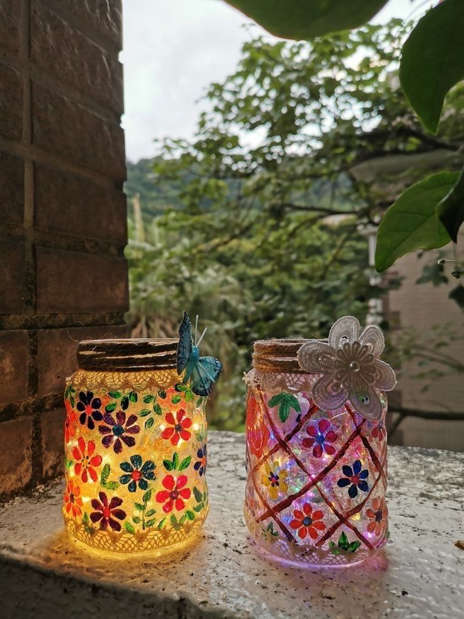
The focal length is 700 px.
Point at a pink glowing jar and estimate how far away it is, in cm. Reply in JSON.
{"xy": [318, 447], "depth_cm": 37.8}
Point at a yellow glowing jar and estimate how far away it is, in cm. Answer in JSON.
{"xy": [133, 449], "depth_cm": 38.8}
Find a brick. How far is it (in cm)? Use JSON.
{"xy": [76, 132], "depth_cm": 50.2}
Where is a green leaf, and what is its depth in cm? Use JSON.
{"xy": [414, 220], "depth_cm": 31.4}
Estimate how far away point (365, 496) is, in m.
0.38
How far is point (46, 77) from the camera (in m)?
0.48
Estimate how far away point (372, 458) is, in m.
0.38
